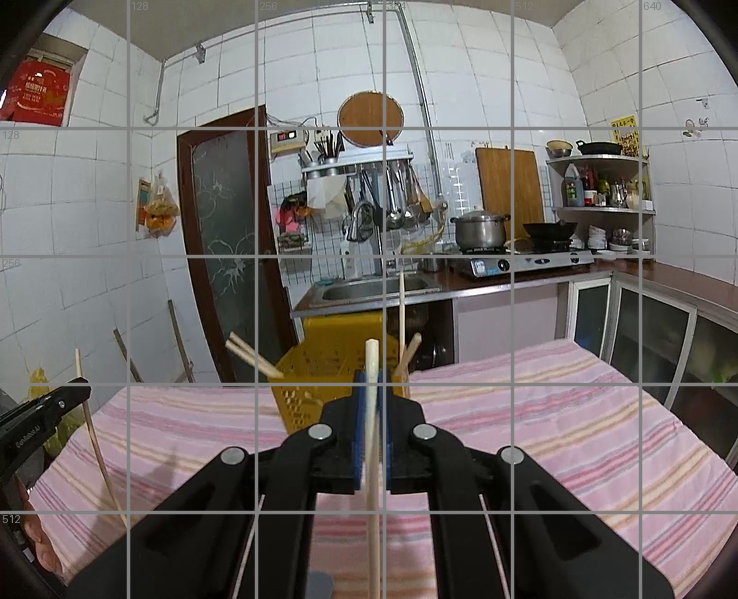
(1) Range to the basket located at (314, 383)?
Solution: 289mm
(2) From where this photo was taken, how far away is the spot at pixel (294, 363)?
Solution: 355mm
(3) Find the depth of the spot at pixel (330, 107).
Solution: 1348mm
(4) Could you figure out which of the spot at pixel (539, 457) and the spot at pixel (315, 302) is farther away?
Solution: the spot at pixel (315, 302)
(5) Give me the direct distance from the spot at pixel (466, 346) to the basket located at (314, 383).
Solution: 957mm
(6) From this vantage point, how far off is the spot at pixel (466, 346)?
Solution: 1124mm
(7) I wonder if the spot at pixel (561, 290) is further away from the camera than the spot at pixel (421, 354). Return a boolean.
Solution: false
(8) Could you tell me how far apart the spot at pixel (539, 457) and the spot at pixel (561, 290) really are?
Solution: 1119mm
